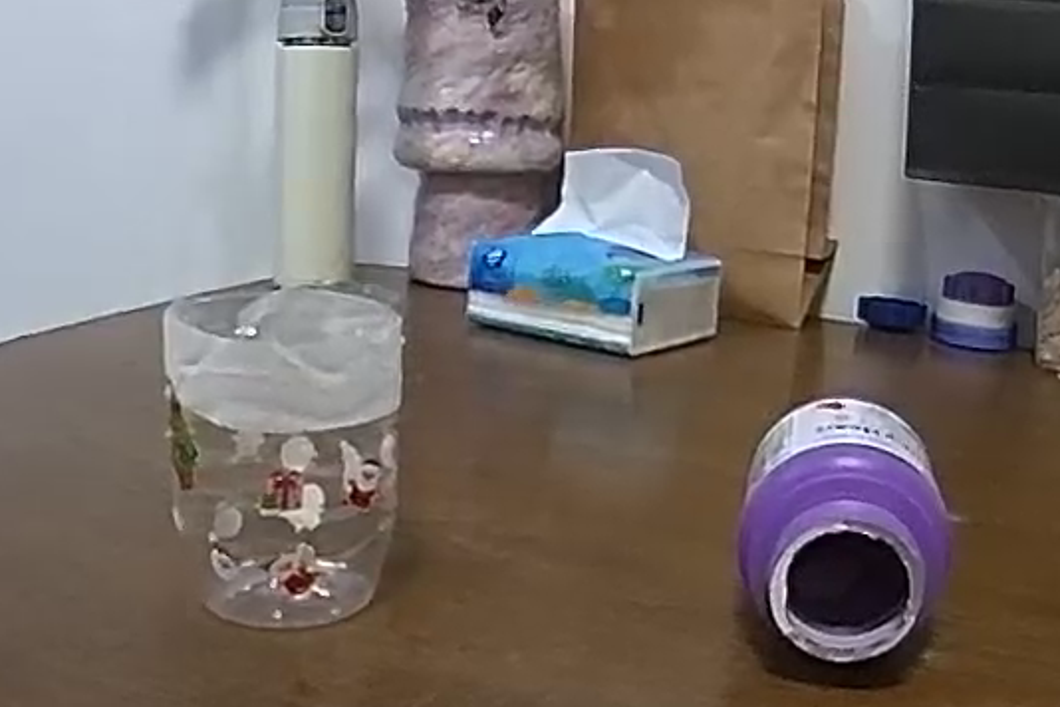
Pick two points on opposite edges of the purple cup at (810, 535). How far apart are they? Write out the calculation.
Actual size ≈ 6.1 cm
Edges: (735, 535), (951, 535)
Apparent size = 951 - 735 = 216 px
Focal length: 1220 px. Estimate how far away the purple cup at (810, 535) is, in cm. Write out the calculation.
Distance = focal length · actual size / apparent size = 1220 · 6.1 / 216 = 34.5 cm
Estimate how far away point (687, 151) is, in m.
0.88
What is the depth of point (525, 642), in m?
0.35
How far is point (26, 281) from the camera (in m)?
1.31
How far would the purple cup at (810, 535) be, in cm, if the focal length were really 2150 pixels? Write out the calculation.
Distance = focal length · actual size / apparent size = 2150 · 6.1 / 216 = 60.7 cm
